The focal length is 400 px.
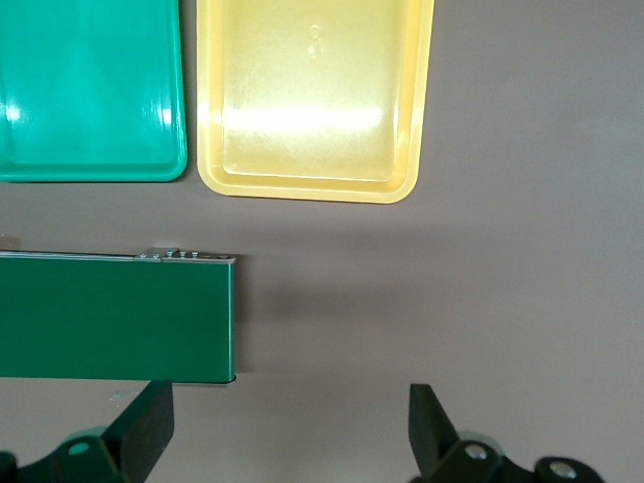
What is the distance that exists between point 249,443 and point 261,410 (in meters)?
0.06

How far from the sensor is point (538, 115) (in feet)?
1.65

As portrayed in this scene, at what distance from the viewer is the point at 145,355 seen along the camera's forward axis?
0.48 m

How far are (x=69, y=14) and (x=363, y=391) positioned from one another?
1.988ft

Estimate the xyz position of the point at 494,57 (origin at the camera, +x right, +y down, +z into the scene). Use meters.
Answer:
(0.210, -0.224, 0.490)

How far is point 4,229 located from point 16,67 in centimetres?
20.2

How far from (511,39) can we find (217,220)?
426mm

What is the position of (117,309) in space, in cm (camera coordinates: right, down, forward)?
(-24.0, 8.0, 46.9)

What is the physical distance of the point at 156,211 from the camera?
517mm

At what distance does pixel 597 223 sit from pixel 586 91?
17.0 centimetres

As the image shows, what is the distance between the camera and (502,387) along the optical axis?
0.57 meters

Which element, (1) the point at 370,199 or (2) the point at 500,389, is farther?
(2) the point at 500,389

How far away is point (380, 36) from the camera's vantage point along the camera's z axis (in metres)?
0.48

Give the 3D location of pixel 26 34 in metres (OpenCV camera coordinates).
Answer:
(-0.349, -0.245, 0.476)

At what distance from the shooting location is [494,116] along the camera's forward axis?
50.3cm

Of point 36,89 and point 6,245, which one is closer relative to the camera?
point 36,89

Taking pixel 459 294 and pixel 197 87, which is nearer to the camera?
pixel 197 87

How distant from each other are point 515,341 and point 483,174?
0.24m

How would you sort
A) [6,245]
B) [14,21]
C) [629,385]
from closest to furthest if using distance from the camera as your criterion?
[14,21] < [6,245] < [629,385]

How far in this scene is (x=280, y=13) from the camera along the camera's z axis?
18.71 inches

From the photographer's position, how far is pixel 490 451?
0.10m

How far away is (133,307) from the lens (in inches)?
18.47

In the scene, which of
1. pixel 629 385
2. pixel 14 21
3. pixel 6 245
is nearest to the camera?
pixel 14 21
